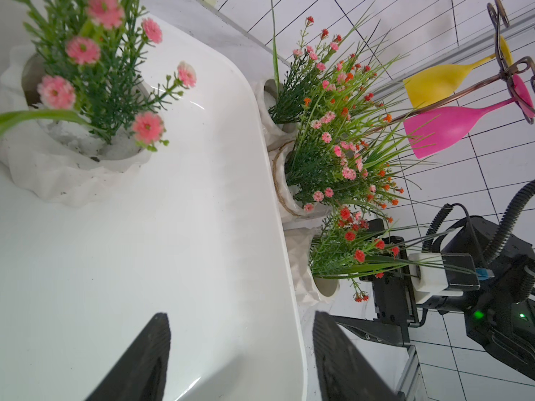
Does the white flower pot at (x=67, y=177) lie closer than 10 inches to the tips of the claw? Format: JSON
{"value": true}
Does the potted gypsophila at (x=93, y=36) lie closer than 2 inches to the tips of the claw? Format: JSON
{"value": false}
